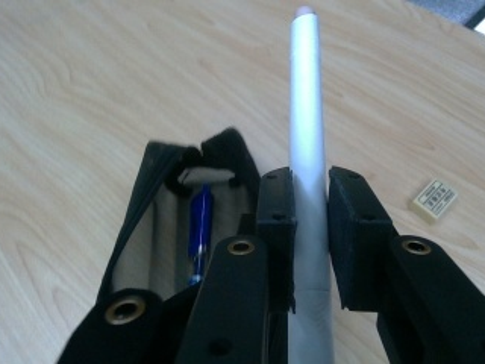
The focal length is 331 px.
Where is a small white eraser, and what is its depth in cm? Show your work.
Location: (432, 199)
Edge pixels: (423, 188), (445, 209)
Apparent size = √((445 - 423)² + (209 - 188)²) = 30 px
Real size ≈ 2.2 cm
Depth = focal length · real size / apparent size = 331 · 2.2 / 30 = 24.3 cm
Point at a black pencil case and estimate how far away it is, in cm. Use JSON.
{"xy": [178, 220], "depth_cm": 25.3}
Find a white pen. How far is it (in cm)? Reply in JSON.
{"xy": [308, 127], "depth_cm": 12.4}
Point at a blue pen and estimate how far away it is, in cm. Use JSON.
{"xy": [200, 231], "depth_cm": 24.5}
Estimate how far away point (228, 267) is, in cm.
6.6
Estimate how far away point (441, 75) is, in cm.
34.3
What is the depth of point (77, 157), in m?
0.281
